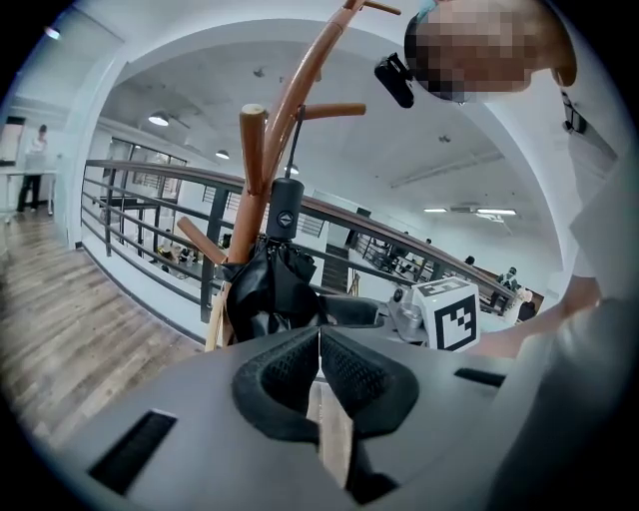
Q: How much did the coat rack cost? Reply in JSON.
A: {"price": null, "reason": "cannot be told from the photo"}
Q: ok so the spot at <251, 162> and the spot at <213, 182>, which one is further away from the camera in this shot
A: the spot at <213, 182>
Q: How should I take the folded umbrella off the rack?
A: Lift its strap off the peg.
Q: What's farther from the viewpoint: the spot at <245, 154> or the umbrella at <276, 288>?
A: the umbrella at <276, 288>
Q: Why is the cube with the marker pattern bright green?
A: The cube isn't green; it's white with a black marker pattern.
